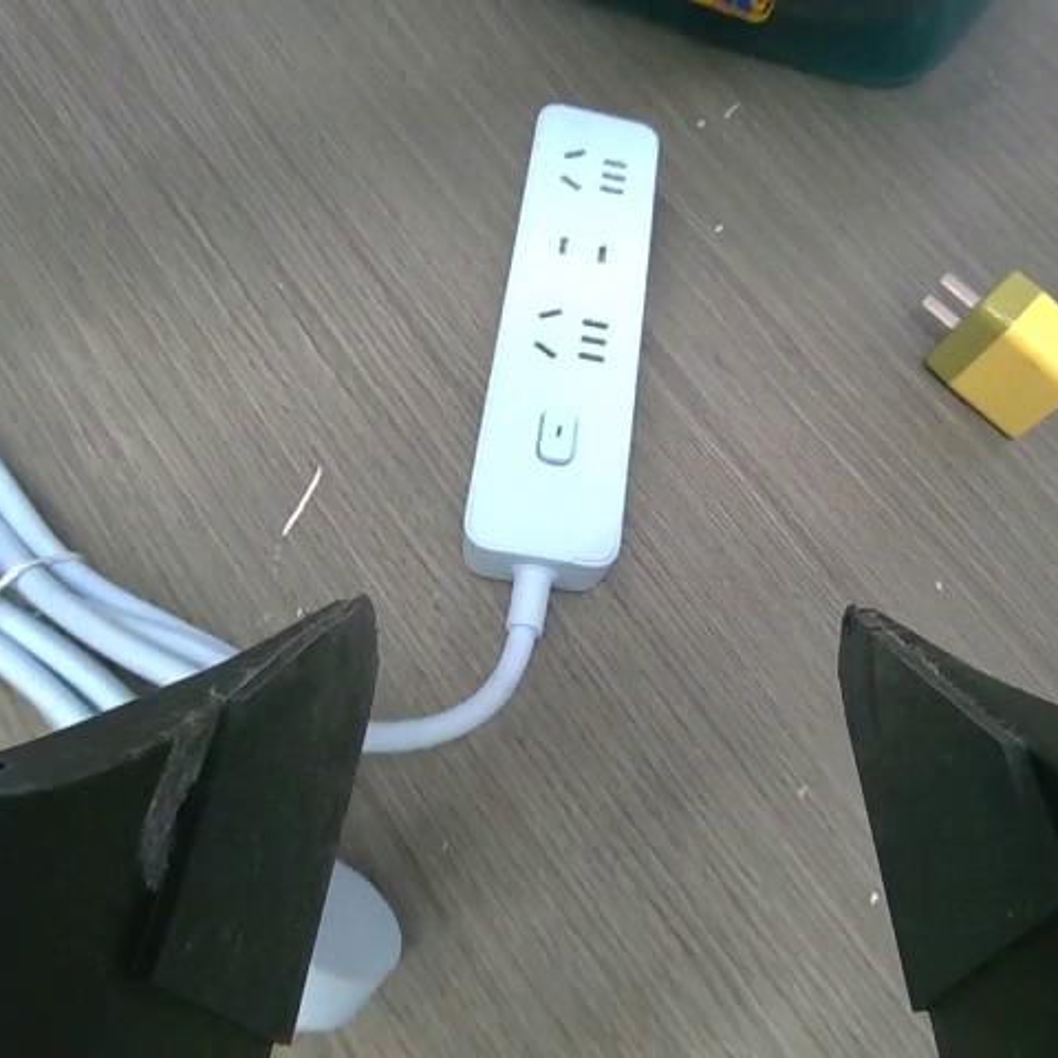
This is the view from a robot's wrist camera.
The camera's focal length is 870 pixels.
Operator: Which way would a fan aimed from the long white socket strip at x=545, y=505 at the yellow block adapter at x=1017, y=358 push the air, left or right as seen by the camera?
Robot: right
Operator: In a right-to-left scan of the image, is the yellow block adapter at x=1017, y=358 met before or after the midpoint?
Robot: before
